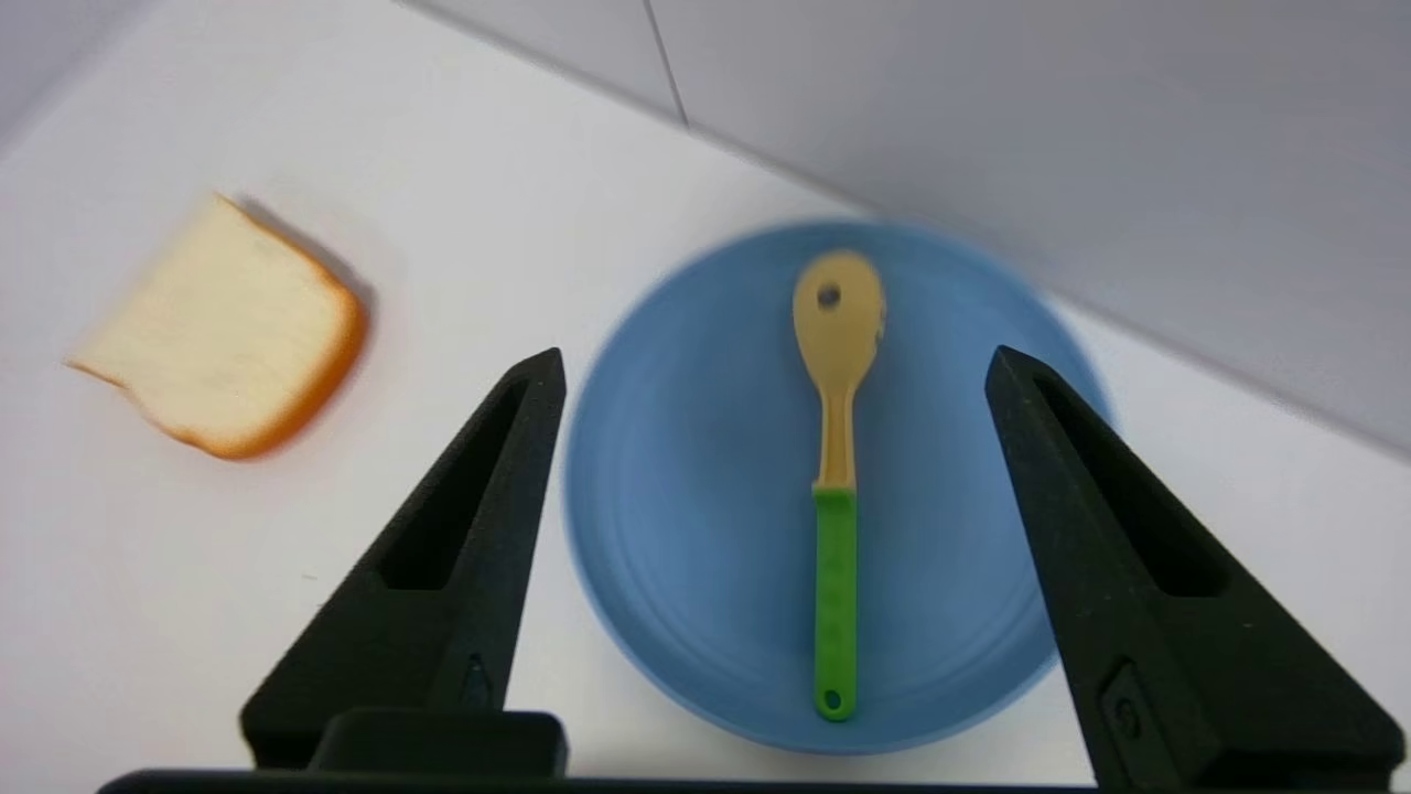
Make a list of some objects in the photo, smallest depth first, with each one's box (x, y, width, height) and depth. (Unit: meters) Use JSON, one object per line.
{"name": "blue plate", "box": [567, 223, 539, 531], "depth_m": 0.300}
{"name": "wooden spoon", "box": [793, 250, 92, 471], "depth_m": 0.304}
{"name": "bread slice", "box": [67, 196, 300, 263], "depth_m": 0.352}

